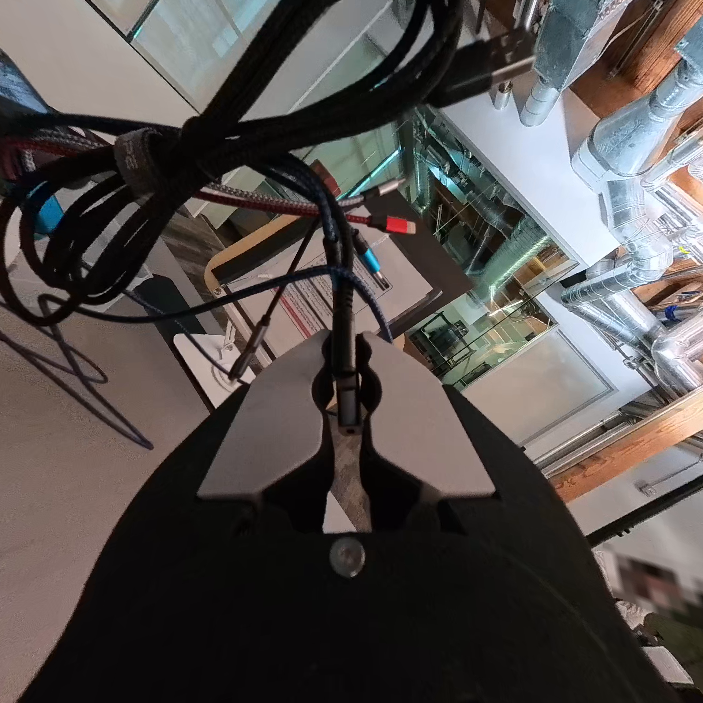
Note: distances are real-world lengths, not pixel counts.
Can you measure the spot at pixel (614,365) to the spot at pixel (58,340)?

4.57 meters

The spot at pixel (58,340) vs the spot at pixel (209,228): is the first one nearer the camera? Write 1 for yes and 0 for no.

1

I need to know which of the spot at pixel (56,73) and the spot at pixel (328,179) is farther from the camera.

the spot at pixel (328,179)

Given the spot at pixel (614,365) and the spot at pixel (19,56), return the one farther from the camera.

the spot at pixel (614,365)

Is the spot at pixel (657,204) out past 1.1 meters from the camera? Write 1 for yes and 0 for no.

1

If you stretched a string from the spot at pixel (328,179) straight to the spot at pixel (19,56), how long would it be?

2.66 meters

